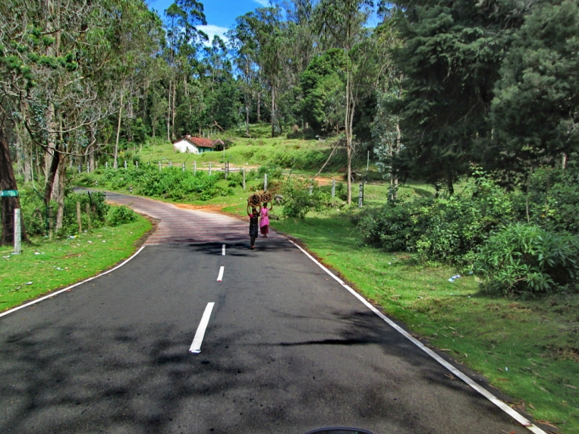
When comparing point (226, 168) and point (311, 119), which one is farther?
point (311, 119)

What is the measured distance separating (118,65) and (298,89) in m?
49.3

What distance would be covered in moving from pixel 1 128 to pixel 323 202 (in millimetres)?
17595

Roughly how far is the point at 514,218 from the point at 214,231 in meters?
13.9

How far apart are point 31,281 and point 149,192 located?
36086mm

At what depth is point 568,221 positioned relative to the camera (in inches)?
416

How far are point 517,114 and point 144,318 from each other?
1593cm

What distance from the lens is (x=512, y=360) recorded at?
5901mm

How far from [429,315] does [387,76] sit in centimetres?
2849

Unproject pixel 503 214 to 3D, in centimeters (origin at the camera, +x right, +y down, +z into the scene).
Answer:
(602, -7, 1203)

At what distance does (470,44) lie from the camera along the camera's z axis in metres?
19.1

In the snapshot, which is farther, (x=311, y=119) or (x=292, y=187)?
(x=311, y=119)

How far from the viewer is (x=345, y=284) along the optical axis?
10599 millimetres

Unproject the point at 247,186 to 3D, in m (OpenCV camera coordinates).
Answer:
(-3.96, -2.91, 40.52)

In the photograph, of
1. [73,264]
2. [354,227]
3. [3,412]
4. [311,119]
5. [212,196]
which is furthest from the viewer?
[311,119]

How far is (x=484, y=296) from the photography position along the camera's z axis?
926 centimetres

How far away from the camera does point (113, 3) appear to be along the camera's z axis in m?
20.1

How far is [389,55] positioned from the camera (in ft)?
93.9

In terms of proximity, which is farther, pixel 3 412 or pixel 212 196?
pixel 212 196

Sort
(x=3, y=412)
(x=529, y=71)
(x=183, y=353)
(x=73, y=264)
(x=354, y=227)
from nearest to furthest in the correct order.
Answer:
(x=3, y=412) < (x=183, y=353) < (x=73, y=264) < (x=529, y=71) < (x=354, y=227)

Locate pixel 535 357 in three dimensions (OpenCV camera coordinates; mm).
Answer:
(3446, 1974, 5980)

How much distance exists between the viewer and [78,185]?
167ft

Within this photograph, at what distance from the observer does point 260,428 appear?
12.4 feet
